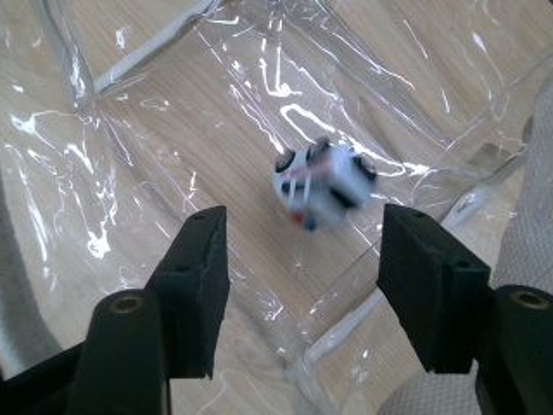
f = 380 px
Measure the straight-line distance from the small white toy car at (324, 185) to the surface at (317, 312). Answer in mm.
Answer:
approx. 91 mm
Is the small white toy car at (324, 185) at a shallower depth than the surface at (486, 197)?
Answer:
yes
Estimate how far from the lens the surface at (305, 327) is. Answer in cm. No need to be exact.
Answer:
approx. 25 cm
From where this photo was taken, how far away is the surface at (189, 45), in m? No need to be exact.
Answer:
approx. 0.27 m
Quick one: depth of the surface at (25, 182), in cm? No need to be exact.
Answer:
approx. 25 cm
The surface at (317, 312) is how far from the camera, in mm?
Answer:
approx. 256 mm
